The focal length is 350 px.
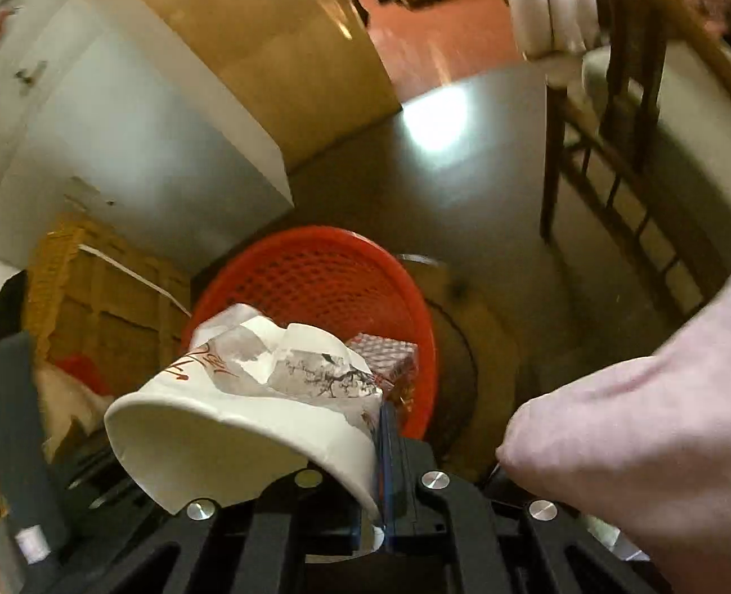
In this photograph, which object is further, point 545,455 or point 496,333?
point 496,333

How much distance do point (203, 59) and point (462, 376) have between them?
118.3 centimetres

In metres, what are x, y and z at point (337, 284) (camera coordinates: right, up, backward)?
(-0.020, 0.009, -0.248)

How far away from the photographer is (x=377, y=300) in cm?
23.4

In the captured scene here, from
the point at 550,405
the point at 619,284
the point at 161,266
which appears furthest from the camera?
the point at 161,266

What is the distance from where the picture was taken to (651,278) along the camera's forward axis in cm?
38.3

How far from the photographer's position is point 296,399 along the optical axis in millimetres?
106

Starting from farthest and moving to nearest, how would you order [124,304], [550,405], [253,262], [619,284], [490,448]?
[124,304], [619,284], [490,448], [253,262], [550,405]

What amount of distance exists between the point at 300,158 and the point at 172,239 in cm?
60.6

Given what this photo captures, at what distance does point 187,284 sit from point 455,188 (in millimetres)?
943

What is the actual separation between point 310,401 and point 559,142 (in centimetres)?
59.0

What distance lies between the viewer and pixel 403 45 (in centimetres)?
151.5

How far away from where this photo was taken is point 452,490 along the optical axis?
73mm

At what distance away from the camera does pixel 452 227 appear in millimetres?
879

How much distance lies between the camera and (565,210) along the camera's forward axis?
759mm

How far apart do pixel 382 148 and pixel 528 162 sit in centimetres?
48.8

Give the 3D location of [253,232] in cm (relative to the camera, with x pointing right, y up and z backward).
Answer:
(-38.1, 22.5, -113.0)

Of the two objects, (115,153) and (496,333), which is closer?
(496,333)

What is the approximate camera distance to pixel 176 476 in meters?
0.110

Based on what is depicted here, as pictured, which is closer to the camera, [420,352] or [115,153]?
[420,352]

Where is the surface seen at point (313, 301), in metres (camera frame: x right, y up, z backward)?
(-0.039, -0.003, -0.260)

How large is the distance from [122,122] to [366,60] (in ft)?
2.743

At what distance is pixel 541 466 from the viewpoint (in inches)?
5.65
